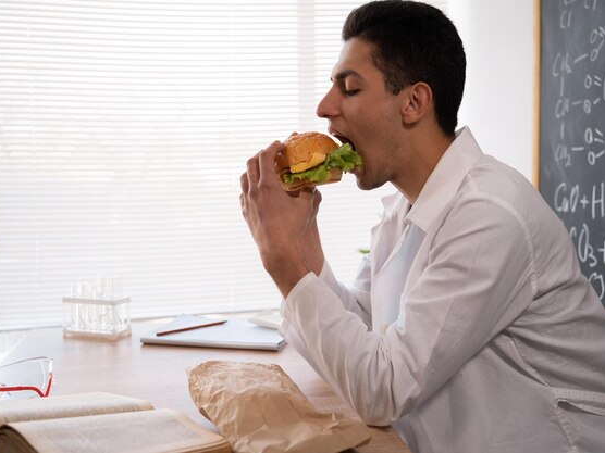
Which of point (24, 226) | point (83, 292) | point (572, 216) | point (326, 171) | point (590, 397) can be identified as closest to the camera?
point (590, 397)

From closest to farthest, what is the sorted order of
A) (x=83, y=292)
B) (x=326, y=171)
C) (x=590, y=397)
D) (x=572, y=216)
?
(x=590, y=397), (x=326, y=171), (x=83, y=292), (x=572, y=216)

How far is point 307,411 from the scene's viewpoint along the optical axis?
1264 mm

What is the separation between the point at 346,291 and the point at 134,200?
214cm

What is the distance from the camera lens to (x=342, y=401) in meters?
1.59

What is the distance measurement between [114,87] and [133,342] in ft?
6.57

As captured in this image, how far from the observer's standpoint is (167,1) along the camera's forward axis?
382 centimetres

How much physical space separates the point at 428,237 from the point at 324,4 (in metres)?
2.80

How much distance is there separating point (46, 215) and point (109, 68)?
80cm

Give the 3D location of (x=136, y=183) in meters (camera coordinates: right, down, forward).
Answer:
(-0.86, -0.22, 3.85)

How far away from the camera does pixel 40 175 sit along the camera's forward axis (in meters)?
3.72

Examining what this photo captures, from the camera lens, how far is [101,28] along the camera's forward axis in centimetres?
374

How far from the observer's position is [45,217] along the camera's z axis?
12.3 feet

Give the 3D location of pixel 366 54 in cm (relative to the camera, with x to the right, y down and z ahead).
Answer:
(15, -41, 178)

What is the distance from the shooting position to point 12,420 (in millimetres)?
1174

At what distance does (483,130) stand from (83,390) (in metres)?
2.96

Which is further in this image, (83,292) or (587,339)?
(83,292)

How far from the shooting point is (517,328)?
1485mm

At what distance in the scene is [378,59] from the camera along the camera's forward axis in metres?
1.77

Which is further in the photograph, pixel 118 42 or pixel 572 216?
pixel 118 42

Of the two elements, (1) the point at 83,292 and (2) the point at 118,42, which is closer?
(1) the point at 83,292

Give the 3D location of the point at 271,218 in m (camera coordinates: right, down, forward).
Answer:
(-0.07, -0.02, 1.68)

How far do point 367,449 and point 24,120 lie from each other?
2.95 meters
